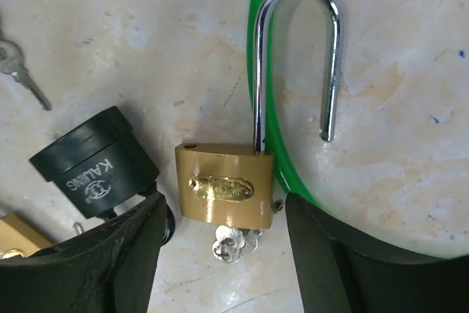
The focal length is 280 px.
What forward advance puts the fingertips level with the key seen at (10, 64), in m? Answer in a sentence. In the pointing direction, the distance still to close between the jaws and the key seen at (10, 64) is 0.065 m.
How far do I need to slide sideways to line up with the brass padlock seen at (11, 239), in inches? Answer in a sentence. The left/right displacement of the brass padlock seen at (11, 239) relative to the tool tip is 5.9 in to the left.
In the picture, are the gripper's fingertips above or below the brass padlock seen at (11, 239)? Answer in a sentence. In the picture, the gripper's fingertips are above the brass padlock seen at (11, 239).
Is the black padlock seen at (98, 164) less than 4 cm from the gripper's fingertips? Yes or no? no
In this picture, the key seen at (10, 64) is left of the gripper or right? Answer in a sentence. The key seen at (10, 64) is positioned to the gripper's left.
